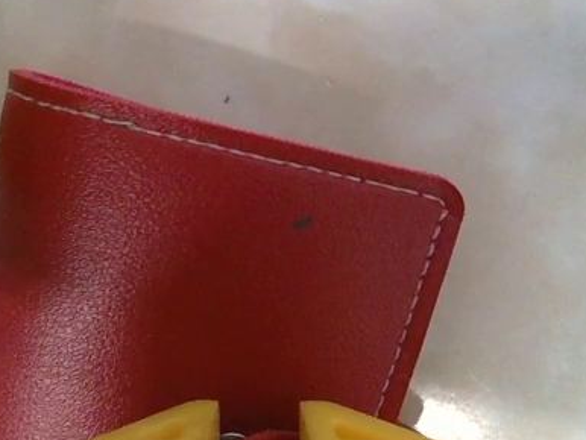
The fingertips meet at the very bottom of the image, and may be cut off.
Prompt: Left of the end effector or right of it, where's the card holder at (195, 275)?
a: left
b: right
Response: a

Prompt: How far does the hand have to reach forward to get level with the card holder at (195, 275)? No need to be exact.
Response: 1 cm

Prompt: how much up/down does the arm need to go, in the tool frame, to face the card holder at (195, 275) straight on
a: 2 cm up
b: 2 cm down
Response: a

